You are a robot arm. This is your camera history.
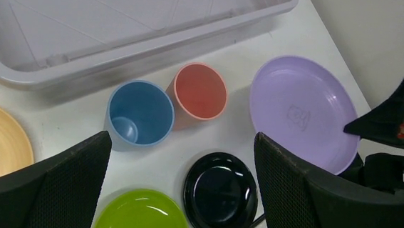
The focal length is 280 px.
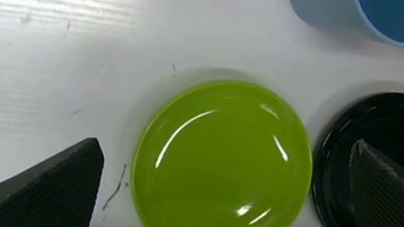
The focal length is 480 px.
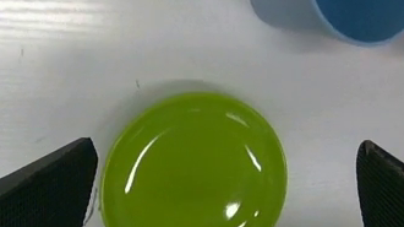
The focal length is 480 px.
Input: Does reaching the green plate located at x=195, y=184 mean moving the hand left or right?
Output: Left
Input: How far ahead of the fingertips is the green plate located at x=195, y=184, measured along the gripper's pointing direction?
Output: 106 mm
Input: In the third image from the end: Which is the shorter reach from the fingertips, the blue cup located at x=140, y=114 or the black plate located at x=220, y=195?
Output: The blue cup
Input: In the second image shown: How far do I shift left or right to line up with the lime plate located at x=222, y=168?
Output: Left 12 mm
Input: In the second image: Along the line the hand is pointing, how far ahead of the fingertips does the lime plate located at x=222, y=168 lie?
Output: 122 mm
